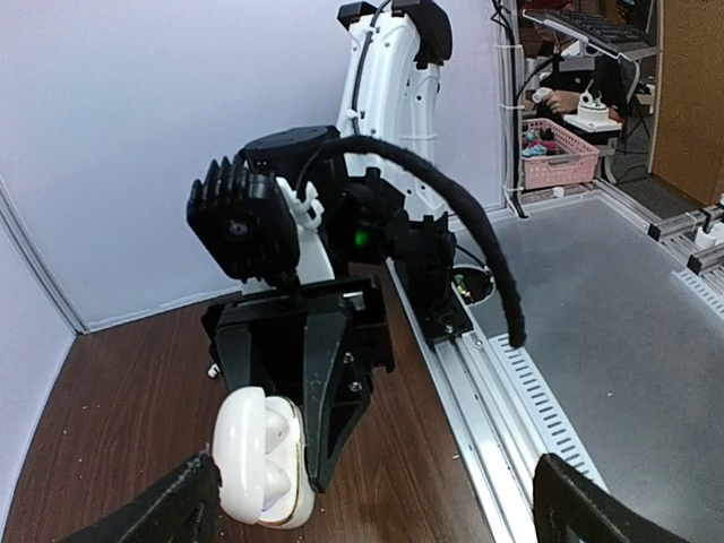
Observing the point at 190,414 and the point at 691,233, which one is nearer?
the point at 190,414

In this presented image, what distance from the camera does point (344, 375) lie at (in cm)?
18.4

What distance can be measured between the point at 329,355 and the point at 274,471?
0.06 metres

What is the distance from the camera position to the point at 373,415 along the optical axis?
0.43 meters

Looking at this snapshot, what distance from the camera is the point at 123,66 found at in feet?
1.54

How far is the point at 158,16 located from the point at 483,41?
0.55 metres

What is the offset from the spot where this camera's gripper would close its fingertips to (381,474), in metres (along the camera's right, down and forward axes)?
(0.009, 0.152, 0.280)

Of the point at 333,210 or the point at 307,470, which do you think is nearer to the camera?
the point at 307,470

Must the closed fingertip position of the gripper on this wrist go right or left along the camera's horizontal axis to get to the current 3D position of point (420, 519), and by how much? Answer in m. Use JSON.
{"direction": "right", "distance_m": 0.047}

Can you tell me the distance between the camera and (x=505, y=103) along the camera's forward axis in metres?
0.62

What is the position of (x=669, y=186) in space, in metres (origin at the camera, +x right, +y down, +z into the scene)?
(2.209, -0.720, 2.179)

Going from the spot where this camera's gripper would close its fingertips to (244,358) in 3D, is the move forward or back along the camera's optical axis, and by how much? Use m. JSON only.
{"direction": "forward", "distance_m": 0.076}

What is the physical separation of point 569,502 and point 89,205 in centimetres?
81.2

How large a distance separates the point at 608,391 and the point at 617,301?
17.2cm

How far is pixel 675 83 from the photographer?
1839mm

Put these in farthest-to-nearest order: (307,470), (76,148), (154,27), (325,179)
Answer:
(76,148) > (154,27) > (325,179) > (307,470)

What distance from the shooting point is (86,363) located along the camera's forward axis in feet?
1.96

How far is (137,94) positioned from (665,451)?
899 millimetres

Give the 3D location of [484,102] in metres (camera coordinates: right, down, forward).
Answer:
(0.207, -0.331, 0.626)

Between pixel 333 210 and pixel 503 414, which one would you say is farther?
pixel 503 414

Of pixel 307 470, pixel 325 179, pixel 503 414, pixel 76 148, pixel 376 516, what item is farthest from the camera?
pixel 76 148

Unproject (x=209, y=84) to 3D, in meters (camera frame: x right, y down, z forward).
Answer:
(-0.265, -0.325, 0.528)

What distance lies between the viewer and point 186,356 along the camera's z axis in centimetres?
56.9

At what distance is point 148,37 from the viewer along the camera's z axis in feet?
1.49

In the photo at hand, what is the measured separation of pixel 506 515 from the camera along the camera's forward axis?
309 millimetres

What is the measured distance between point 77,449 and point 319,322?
1.850ft

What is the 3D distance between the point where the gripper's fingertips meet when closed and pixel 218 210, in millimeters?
106
